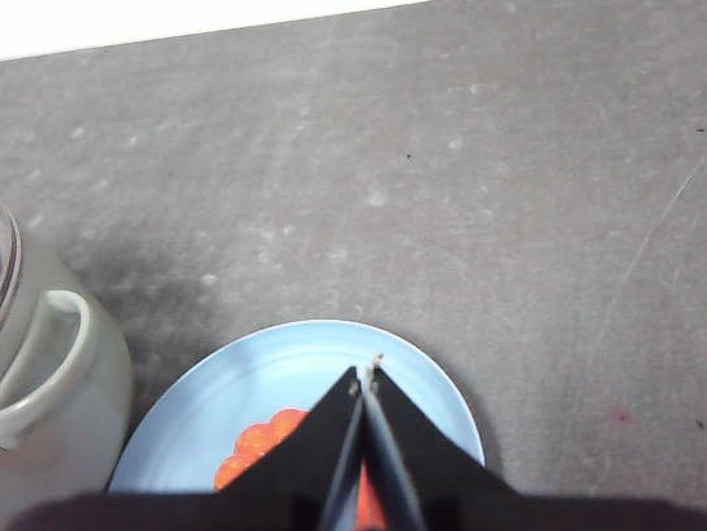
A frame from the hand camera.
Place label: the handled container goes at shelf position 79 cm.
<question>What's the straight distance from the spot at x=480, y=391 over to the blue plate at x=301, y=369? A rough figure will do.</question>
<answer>Straight line: 110 mm.</answer>
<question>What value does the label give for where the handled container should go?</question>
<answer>The label gives 79 cm for the handled container.</answer>
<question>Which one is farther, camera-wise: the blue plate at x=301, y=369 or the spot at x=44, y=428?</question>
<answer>The more distant is the blue plate at x=301, y=369.</answer>
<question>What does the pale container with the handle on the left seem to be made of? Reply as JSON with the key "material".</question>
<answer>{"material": "ceramic or plastic"}</answer>
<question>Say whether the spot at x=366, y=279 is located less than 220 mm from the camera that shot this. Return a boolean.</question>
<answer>false</answer>
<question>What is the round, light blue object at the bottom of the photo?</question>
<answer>A plate</answer>
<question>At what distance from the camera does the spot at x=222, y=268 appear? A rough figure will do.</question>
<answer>It's roughly 449 mm from the lens.</answer>
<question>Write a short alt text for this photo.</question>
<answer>A robot gripper reaches over a light blue plate holding an orange-red item, with a pale handled container to the left on a grey surface.</answer>
